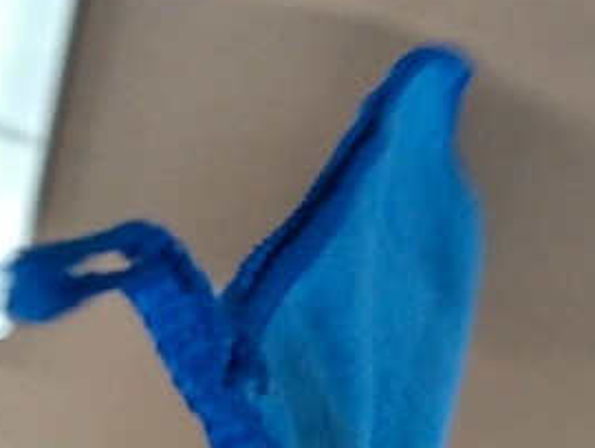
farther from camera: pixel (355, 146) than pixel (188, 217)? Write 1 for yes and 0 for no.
0
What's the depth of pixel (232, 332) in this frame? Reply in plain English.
It's roughly 125 millimeters from the lens.
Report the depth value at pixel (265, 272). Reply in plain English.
That's 157 millimeters.
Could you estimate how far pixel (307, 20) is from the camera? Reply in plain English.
Roughly 366 millimeters.
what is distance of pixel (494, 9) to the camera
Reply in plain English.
Close to 355 millimeters.
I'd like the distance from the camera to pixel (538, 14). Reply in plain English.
354 millimeters, roughly.
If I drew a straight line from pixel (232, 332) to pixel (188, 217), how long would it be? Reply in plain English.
That's roughly 282 millimeters.
